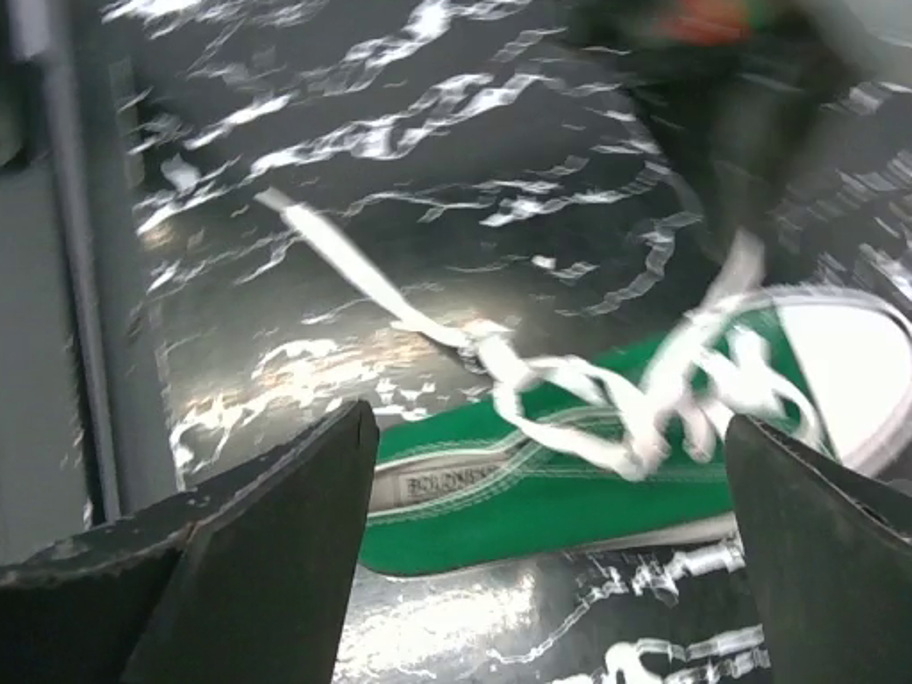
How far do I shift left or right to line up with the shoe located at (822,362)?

right: 11.3 cm

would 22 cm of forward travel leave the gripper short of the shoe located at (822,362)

no

